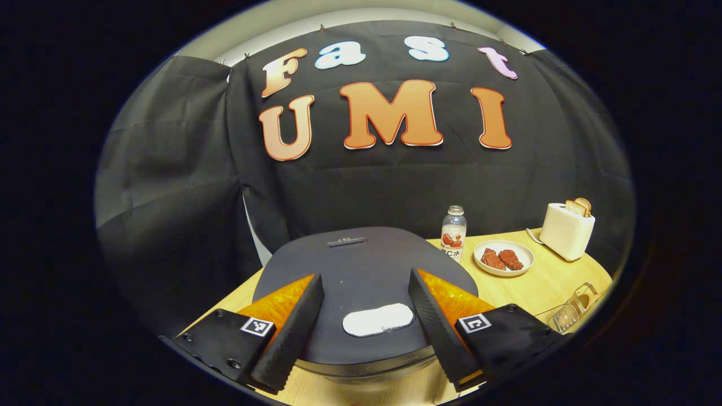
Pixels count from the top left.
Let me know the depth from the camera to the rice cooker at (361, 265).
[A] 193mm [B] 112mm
[A] 193mm
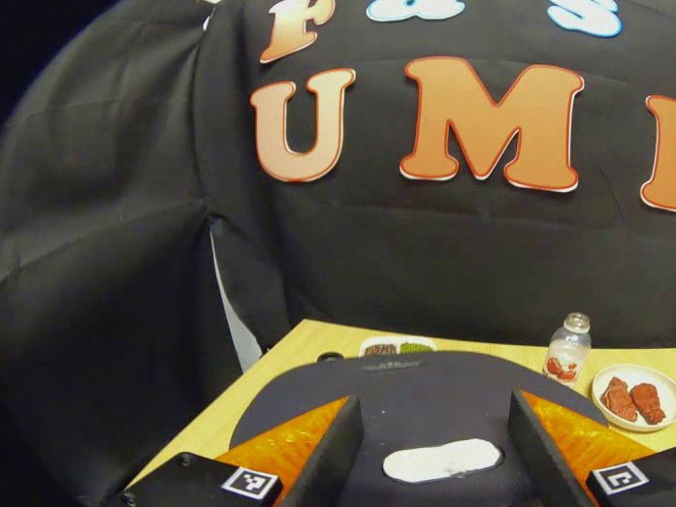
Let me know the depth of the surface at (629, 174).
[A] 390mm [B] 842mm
[A] 390mm
